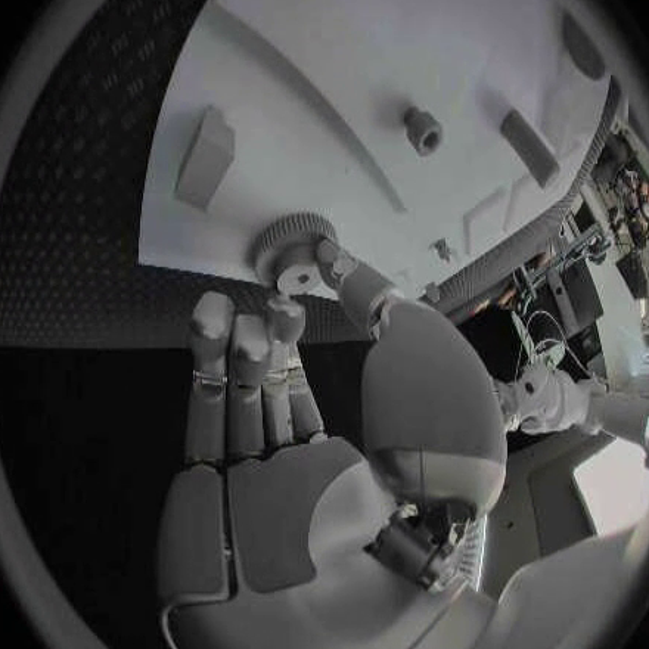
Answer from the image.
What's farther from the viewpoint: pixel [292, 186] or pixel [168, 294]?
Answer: pixel [168, 294]
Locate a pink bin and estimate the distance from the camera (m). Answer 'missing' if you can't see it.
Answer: missing
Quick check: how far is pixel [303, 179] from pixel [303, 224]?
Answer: 0.024 m
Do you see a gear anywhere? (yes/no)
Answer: yes
